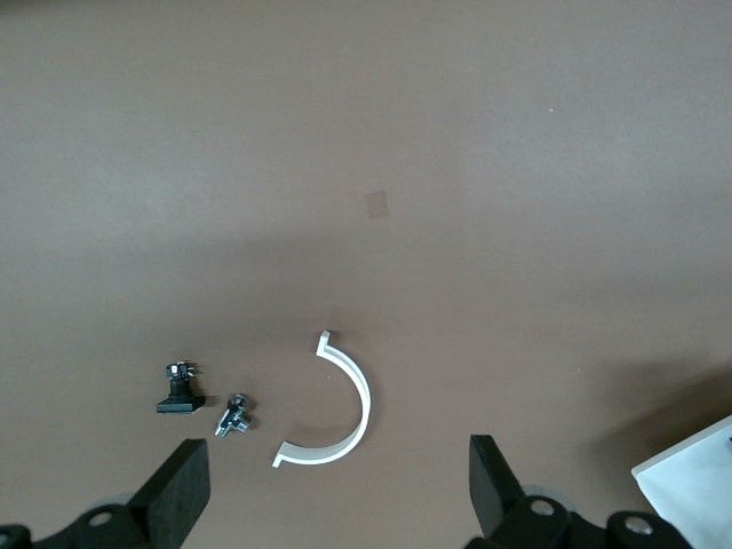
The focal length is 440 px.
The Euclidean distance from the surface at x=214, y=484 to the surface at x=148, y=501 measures 0.56 m.
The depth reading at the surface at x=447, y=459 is 0.57 m.
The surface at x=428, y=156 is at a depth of 0.50 m.
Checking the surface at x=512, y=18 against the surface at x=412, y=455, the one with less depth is the surface at x=512, y=18.
